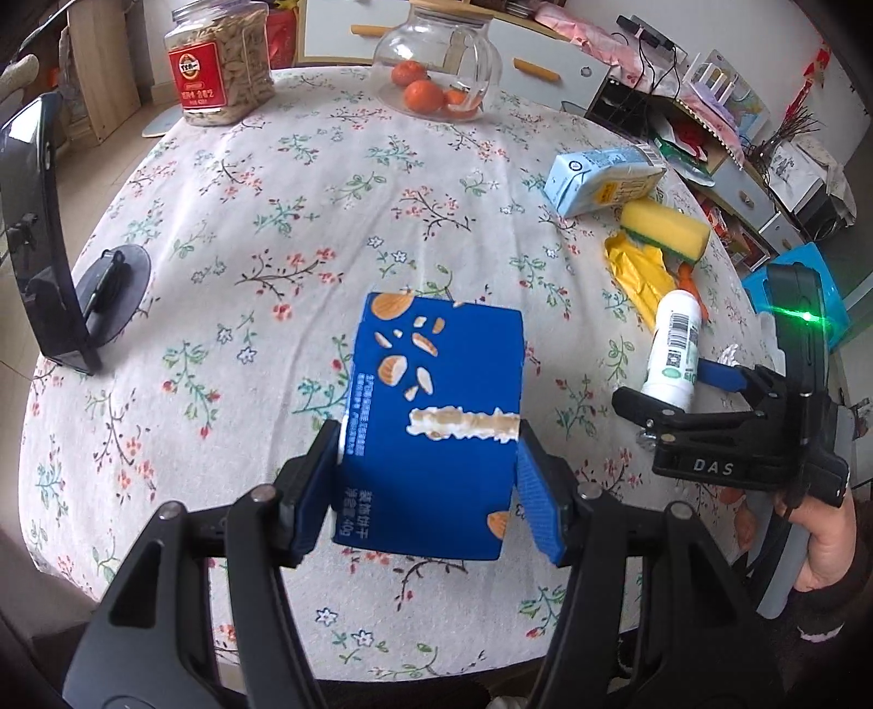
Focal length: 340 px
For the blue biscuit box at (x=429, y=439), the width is 0.06 m.
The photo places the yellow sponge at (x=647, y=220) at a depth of 0.24 m.
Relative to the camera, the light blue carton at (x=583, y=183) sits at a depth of 0.21 m.
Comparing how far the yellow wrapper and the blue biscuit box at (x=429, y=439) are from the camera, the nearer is the blue biscuit box.
